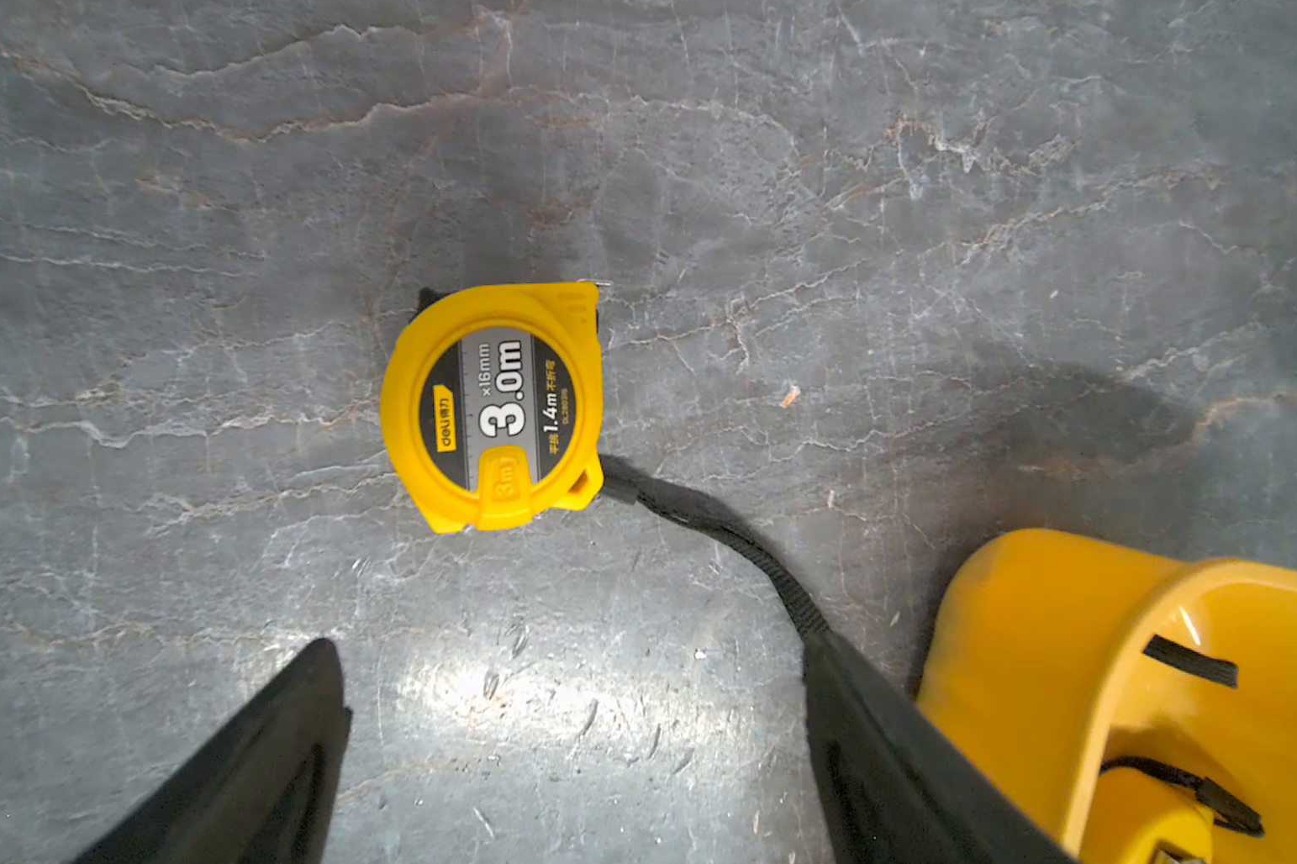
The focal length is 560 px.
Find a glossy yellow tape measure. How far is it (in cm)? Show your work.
Location: (495, 373)
Opposite edges: (381, 413), (601, 403)
Size in the image = √((601 - 381)² + (413 - 403)²) = 220 px
Physical size ≈ 5.6 cm
Distance = focal length × physical size / size in the image = 560 × 5.6 / 220 = 14.3 cm
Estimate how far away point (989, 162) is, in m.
0.209
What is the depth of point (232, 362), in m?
0.157
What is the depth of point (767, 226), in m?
0.190
